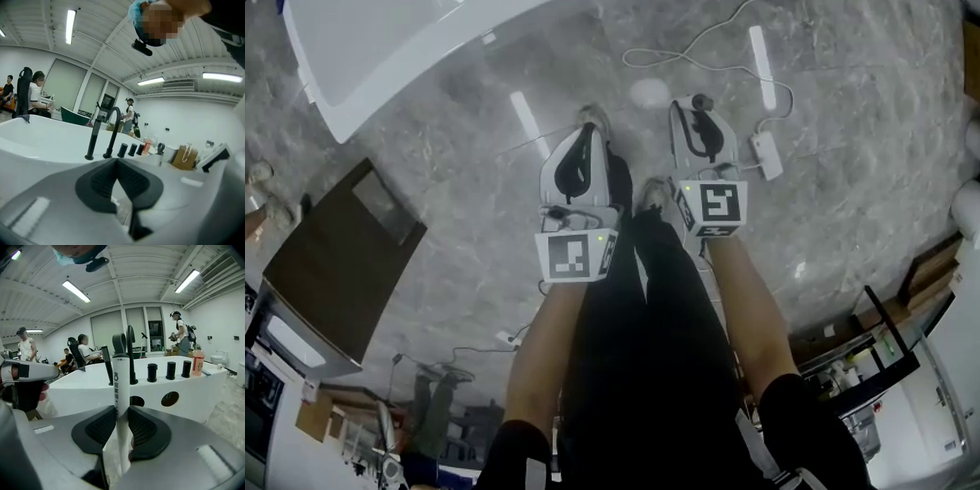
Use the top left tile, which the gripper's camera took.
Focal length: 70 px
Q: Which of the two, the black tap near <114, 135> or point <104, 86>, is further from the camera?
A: point <104, 86>
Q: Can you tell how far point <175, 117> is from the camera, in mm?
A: 2638mm
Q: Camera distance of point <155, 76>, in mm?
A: 2379mm
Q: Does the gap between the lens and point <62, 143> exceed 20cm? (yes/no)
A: yes
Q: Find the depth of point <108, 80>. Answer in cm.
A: 312.4cm
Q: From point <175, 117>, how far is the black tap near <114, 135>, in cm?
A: 319.4cm
